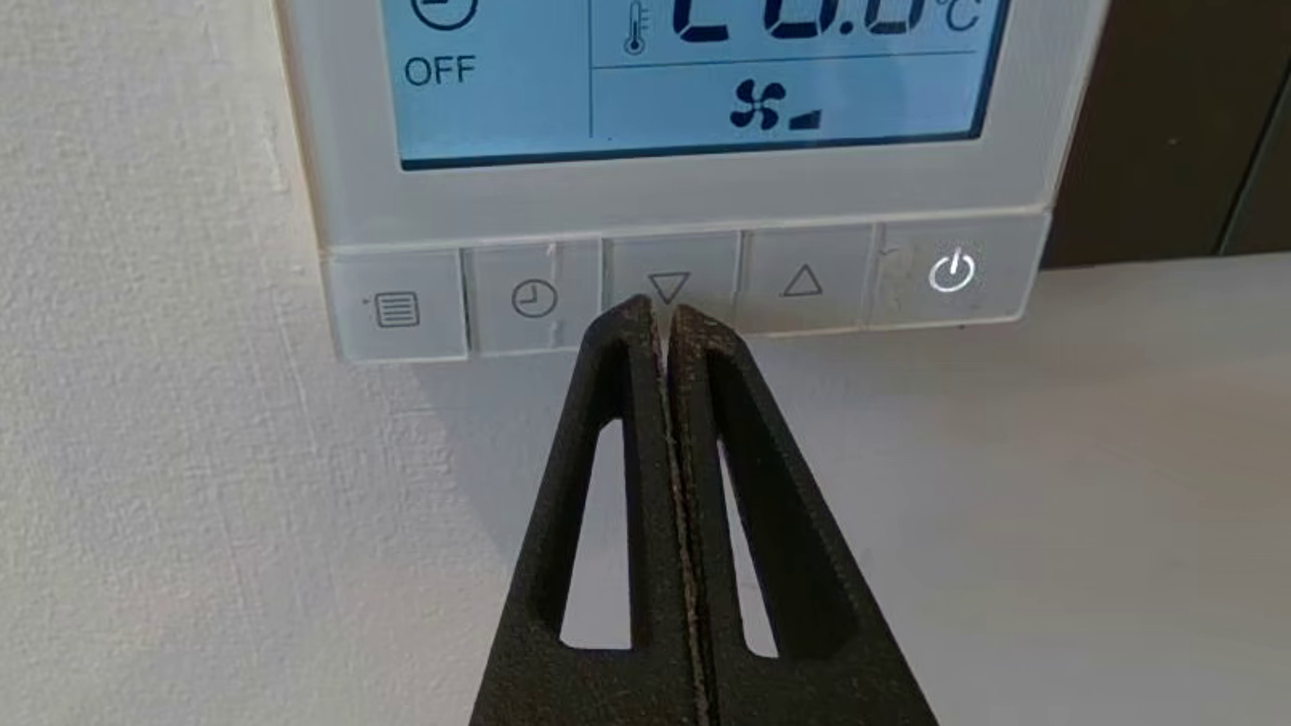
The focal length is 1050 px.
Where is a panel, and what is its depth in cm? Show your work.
Pixel: (305, 18)
Edges: (289, 70), (1089, 70)
Span in pixels = 1089 - 289 = 800 px
Physical span ≈ 8.2 cm
Distance from the camera = focal length × physical span / span in pixels = 1050 × 8.2 / 800 = 10.8 cm
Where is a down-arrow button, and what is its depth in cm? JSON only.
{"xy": [671, 278], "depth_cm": 12.0}
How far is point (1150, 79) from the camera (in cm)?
12.1
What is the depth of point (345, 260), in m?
0.11
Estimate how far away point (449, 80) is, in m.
0.10
